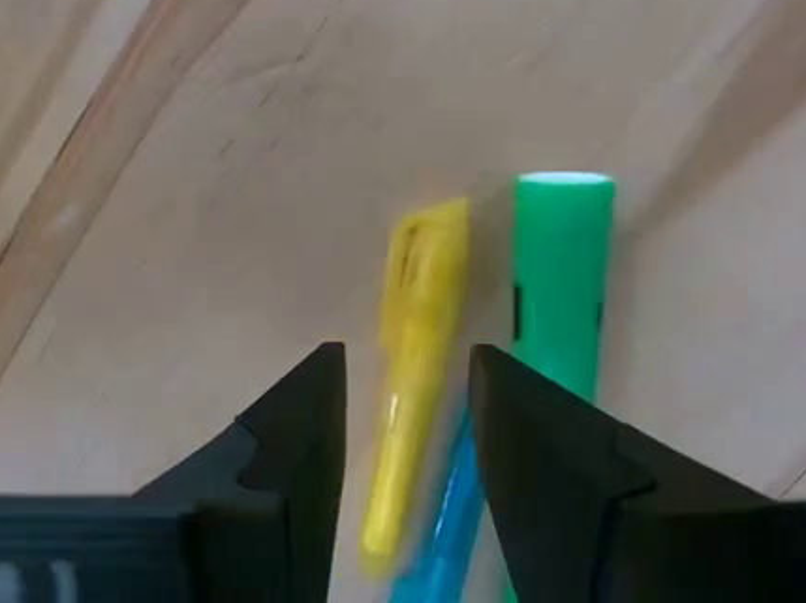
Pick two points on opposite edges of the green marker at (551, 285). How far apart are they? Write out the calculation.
Real span ≈ 1.7 cm
Edges: (515, 284), (603, 287)
Apparent span = √((603 - 515)² + (287 - 284)²) = 88 px
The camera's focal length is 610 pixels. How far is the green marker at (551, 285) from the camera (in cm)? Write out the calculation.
Distance = focal length × real span / apparent span = 610 × 1.7 / 88 = 11.8 cm
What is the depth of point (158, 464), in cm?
13.9
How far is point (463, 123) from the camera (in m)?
0.12
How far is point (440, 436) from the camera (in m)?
0.14
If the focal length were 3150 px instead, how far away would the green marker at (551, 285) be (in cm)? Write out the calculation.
Distance = focal length × real span / apparent span = 3150 × 1.7 / 88 = 60.9 cm
